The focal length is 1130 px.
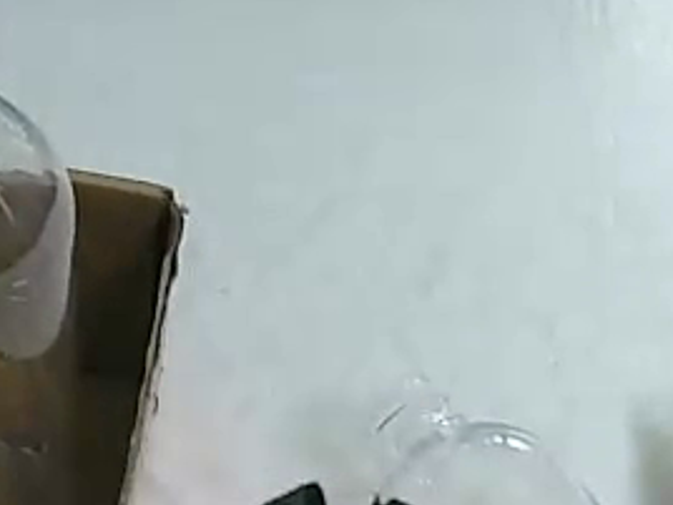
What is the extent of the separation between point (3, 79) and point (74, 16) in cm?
3.5

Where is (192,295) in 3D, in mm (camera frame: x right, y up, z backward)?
(-36, -11, -285)

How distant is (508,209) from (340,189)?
0.049 meters

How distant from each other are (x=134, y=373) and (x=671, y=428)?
0.133 meters

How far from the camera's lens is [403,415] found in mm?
268

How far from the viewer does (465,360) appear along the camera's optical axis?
0.930ft

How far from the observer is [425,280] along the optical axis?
0.991ft

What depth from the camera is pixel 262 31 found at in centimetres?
36.3

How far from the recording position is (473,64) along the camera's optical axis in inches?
14.69

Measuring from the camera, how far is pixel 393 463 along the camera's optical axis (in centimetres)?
25.7

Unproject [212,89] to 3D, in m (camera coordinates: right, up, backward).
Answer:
(-0.036, 0.047, -0.339)

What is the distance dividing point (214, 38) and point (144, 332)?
13.7 centimetres

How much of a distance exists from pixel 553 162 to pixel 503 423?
104mm

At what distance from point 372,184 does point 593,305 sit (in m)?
0.071

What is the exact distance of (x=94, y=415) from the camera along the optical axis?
0.255 m

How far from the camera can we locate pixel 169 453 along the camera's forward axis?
9.80 inches

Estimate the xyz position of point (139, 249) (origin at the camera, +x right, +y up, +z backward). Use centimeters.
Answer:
(-4.0, 0.0, -23.2)

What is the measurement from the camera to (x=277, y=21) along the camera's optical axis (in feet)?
1.212
